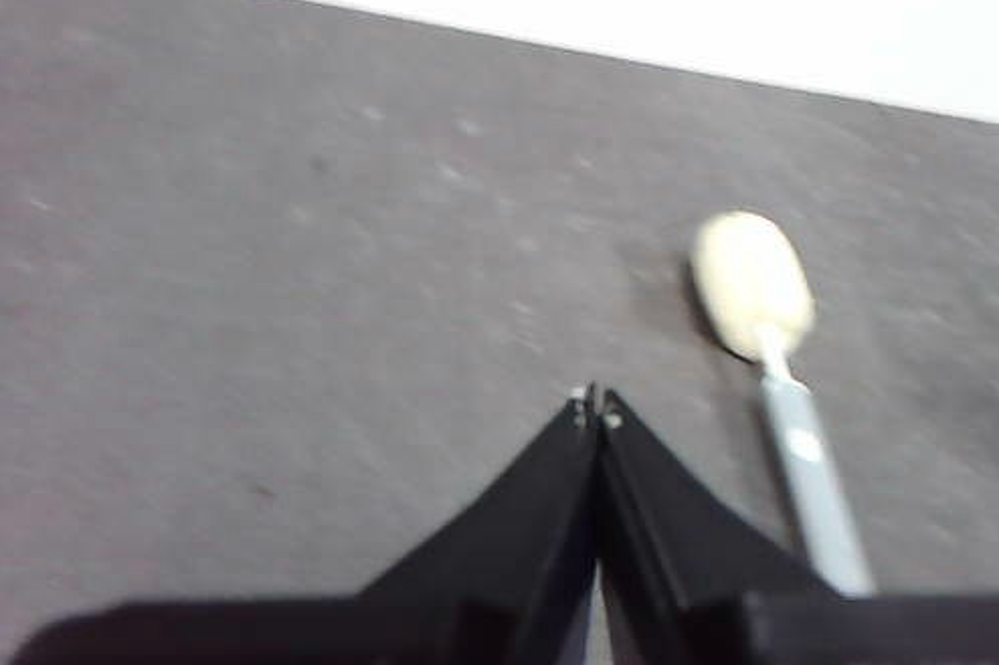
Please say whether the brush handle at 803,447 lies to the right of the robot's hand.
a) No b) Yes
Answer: b
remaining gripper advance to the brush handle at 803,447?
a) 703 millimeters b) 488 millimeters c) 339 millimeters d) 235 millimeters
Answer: d
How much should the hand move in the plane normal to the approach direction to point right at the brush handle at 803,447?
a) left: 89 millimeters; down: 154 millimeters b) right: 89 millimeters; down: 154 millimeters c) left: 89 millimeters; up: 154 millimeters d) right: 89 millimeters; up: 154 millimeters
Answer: b
